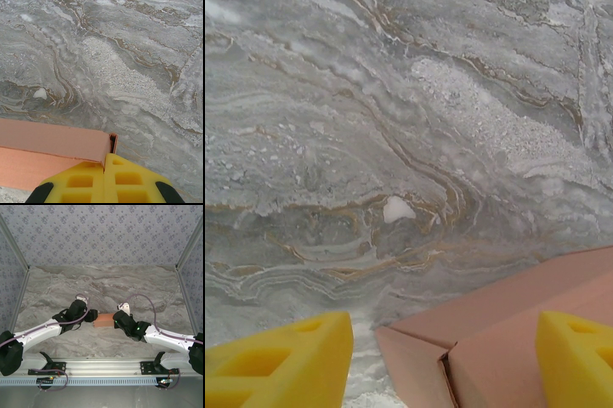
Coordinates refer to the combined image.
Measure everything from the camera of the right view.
fingertips → the small white chip at <399, 209> ... 5 inches
L/R of the paper box at <570, 292> w.r.t. gripper ... Right
